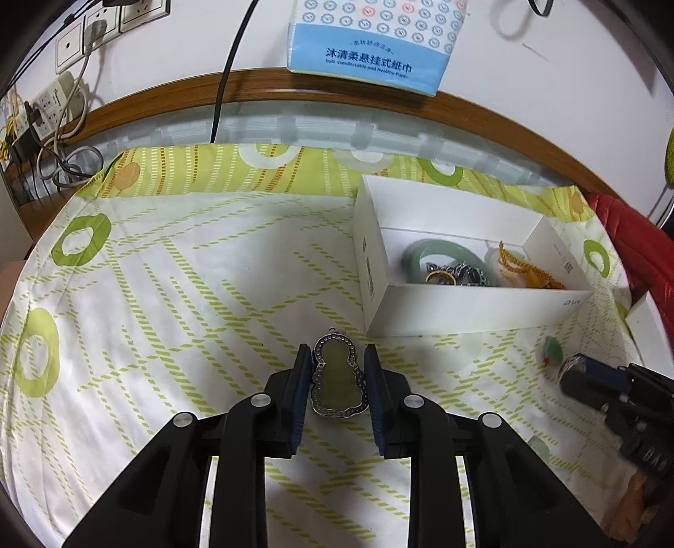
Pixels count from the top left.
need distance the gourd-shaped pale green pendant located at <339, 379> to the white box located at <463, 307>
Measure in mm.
72
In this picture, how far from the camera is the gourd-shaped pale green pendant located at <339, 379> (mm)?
120
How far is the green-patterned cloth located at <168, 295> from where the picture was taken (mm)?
135
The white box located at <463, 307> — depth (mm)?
121
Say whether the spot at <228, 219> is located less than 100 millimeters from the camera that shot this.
no
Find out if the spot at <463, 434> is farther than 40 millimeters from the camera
yes
